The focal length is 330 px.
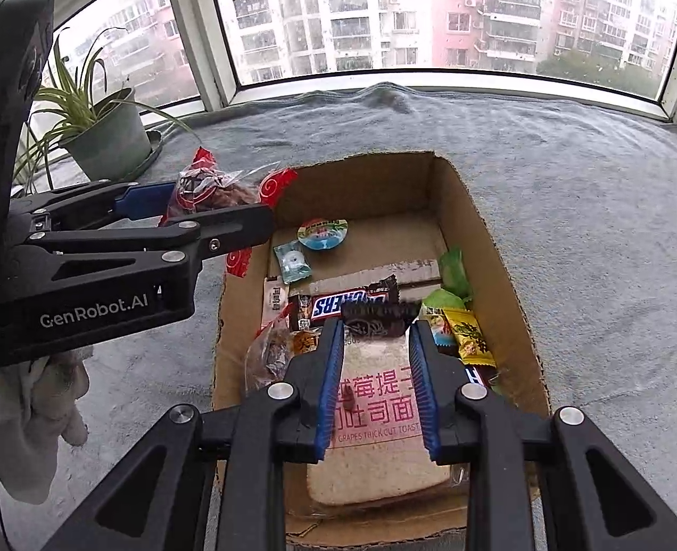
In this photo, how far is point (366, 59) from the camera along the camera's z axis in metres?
0.44

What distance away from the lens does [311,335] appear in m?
0.20

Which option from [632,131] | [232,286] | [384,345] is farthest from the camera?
[632,131]

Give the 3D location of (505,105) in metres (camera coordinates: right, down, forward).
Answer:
(0.246, -0.251, 0.395)

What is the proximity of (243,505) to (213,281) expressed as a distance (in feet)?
0.86

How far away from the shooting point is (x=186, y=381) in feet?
0.78

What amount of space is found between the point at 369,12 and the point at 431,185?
1.080ft

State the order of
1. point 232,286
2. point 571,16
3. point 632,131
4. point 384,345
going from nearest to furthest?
point 384,345
point 232,286
point 571,16
point 632,131

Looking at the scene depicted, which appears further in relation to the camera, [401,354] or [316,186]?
[316,186]

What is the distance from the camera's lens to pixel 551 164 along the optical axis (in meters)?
0.31

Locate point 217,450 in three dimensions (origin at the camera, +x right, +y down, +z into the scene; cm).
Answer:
(-3.1, 4.4, 6.9)

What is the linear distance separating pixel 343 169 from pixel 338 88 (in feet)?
0.90

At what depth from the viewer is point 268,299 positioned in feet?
0.83

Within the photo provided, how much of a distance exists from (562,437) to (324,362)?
69 millimetres

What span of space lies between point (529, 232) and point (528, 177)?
83mm

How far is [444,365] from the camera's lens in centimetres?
9.2

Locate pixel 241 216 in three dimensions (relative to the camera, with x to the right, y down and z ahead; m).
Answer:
(-0.042, -0.024, 0.134)

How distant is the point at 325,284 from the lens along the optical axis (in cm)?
26.3

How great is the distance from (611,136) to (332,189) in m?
0.44

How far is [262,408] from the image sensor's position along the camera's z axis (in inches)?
2.94

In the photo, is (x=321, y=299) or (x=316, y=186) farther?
(x=316, y=186)

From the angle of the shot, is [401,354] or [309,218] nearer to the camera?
[401,354]

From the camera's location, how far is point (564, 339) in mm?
205
